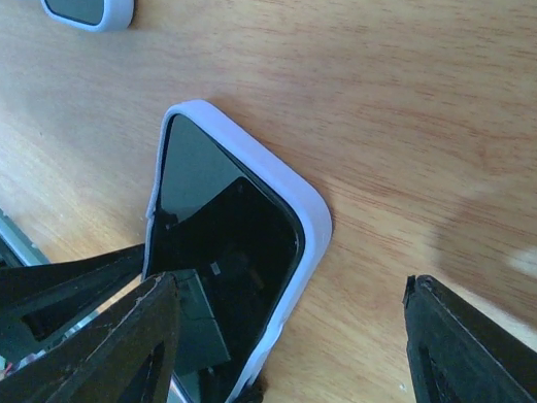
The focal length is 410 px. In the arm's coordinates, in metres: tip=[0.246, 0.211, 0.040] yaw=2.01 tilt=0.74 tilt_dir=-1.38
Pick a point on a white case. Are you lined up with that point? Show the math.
White case: at (302, 197)
Spot straight below the gripper: (364, 245)
Offset right in the image ≈ -0.017 m
Offset up in the image ≈ 0.013 m
Image right, in the arm's axes = (cos(yaw), sin(yaw)) = (cos(2.01), sin(2.01)) = (-0.425, 0.905)
Image up, in the arm's axes = (-sin(yaw), cos(yaw)) = (-0.905, -0.425)
Move = offset right * image right + offset up * image up = -0.017 * (-0.425, 0.905) + 0.013 * (-0.905, -0.425) = (-0.005, -0.021) m
Target = tip + move = (0.246, 0.211) + (-0.005, -0.021) = (0.241, 0.190) m
Length of the move = sqrt((-0.005)^2 + (-0.021)^2) = 0.022 m
Lined up (within 0.02 m)? 0.022 >= 0.02, so no
